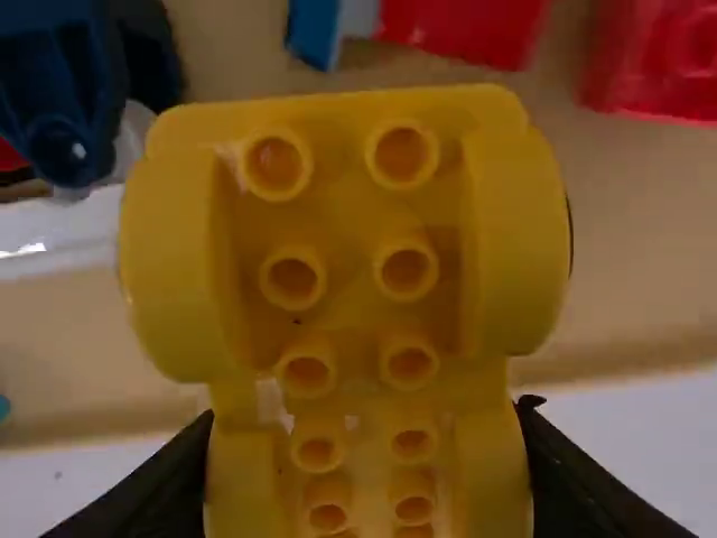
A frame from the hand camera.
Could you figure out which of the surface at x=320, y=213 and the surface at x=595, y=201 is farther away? The surface at x=595, y=201.
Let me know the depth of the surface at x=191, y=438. About 75 mm.
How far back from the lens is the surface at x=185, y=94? About 116 mm.
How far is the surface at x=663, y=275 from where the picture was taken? About 134 mm.
